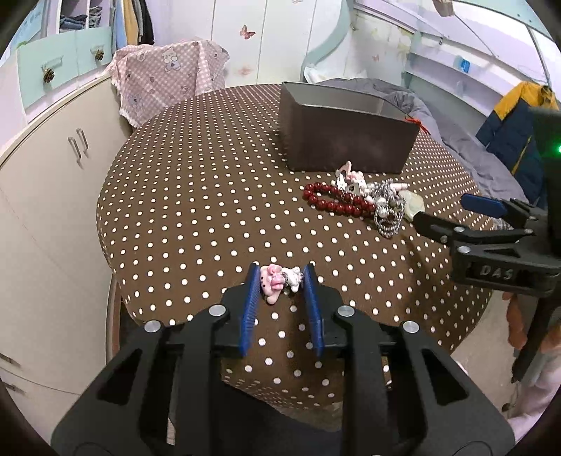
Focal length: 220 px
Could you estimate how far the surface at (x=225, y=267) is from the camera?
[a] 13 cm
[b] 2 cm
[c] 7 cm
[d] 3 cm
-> a
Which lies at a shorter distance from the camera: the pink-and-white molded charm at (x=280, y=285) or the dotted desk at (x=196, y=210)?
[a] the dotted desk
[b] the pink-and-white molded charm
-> b
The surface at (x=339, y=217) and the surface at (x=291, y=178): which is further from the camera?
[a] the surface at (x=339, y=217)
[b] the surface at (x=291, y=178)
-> b
